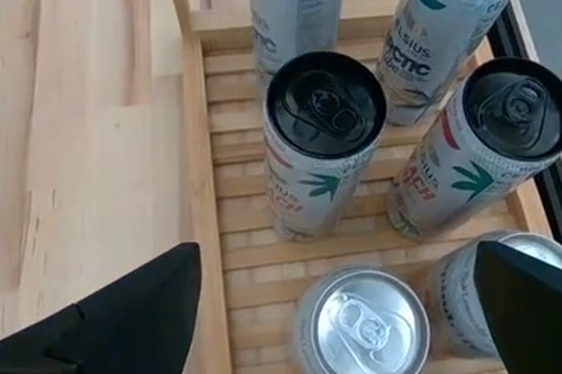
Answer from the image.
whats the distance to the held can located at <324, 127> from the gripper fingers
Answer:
~12.0 cm.
